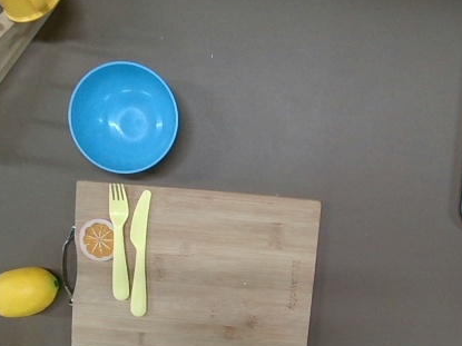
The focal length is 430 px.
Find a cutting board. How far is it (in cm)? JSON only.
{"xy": [194, 275], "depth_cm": 59.2}
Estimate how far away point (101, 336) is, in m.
0.602
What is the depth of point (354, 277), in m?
0.609
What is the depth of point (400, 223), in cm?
60.1
